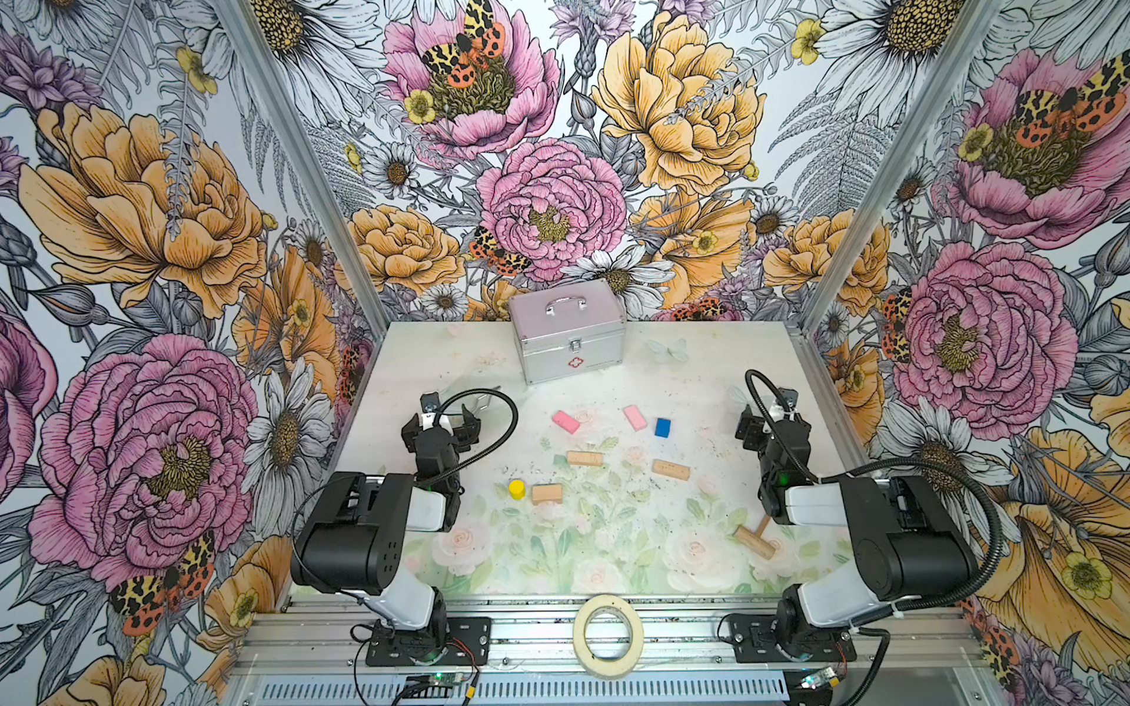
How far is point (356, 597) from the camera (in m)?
0.500
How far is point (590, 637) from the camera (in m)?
0.780
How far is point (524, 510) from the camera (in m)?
0.899
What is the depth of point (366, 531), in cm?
47.5
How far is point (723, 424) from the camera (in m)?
1.058
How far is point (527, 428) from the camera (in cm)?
102.4
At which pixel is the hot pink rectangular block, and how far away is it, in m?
(562, 420), 1.031 m
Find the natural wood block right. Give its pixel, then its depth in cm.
(680, 471), 94.7 cm
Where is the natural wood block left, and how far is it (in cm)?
(575, 457), 96.7 cm
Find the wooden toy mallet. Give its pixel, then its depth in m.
(753, 540), 0.843 m
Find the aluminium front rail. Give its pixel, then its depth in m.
(538, 650), 0.747 m
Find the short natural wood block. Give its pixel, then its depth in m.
(550, 493), 0.902 m
